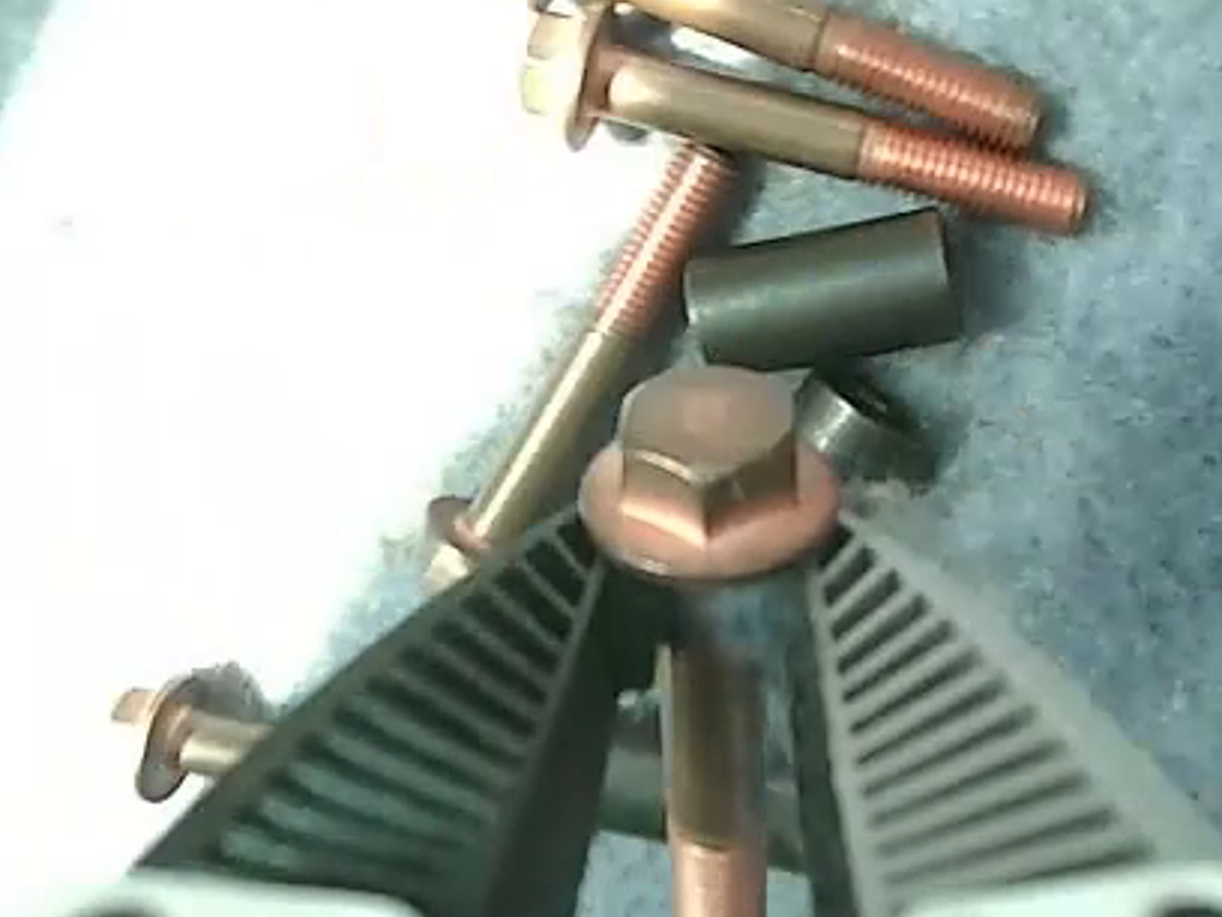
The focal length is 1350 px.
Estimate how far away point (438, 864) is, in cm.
8.1
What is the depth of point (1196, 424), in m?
0.180
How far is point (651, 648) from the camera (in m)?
0.115
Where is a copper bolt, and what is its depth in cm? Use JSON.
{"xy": [690, 202], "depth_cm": 18.1}
